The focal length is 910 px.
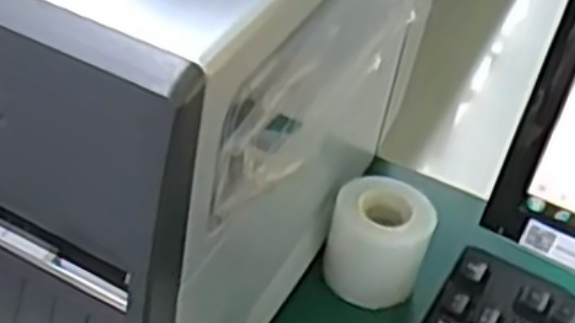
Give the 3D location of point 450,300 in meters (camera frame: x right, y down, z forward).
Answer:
(0.098, 0.085, 0.580)

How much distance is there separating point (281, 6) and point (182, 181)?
86 millimetres

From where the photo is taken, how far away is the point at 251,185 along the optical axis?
408 mm

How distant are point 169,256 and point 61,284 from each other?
3.84 inches

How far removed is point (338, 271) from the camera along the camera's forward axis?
0.610 metres

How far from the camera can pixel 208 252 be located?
1.385ft

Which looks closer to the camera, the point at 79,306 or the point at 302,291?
the point at 79,306

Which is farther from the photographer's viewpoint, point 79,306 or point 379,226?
point 379,226

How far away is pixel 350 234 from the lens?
606 millimetres

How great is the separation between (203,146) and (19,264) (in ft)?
0.500

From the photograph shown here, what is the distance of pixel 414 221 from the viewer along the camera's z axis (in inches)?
23.74

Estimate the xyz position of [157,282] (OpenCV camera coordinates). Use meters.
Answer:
(-0.054, 0.051, 0.377)

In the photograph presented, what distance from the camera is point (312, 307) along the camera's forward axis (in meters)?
0.594

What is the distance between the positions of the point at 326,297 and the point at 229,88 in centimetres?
27.9

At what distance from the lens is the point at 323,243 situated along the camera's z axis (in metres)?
0.624

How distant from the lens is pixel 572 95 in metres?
0.514

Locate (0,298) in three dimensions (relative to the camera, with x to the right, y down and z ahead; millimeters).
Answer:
(-147, 71, 456)

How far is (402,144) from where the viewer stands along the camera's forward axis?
217.5cm

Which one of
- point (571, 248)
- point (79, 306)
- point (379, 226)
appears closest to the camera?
point (79, 306)

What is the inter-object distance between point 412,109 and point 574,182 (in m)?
1.735

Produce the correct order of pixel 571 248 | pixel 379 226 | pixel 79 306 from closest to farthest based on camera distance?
pixel 79 306, pixel 571 248, pixel 379 226

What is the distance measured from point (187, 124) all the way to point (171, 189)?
0.094ft
